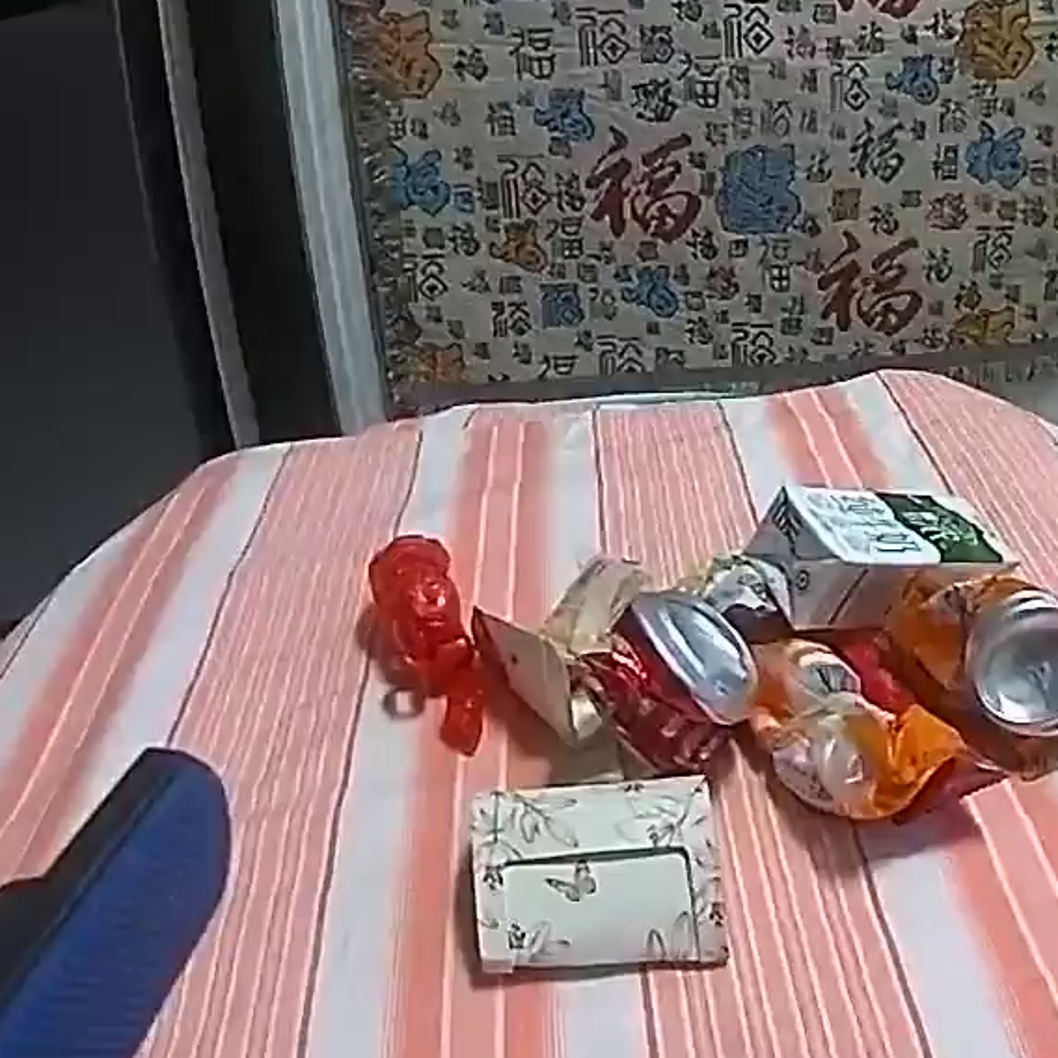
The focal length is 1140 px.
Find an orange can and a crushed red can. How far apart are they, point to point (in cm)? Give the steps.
Orange can: pixel (1014, 660), depth ≈ 42.4 cm
Crushed red can: pixel (688, 660), depth ≈ 38.6 cm
Gap in the image plane ≈ 12.7 cm
Depth gap = 42.4 - 38.6 = 3.8 cm
Total distance = √(gap in the image plane² + depth gap²) = √(12.7² + 3.8²) = 13.3 cm
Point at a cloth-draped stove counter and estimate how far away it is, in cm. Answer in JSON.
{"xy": [865, 120], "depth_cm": 117.8}
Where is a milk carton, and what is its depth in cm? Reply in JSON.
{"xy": [874, 539], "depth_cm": 46.0}
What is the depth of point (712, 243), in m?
1.22
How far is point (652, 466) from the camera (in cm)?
66.0
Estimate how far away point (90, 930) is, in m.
0.08
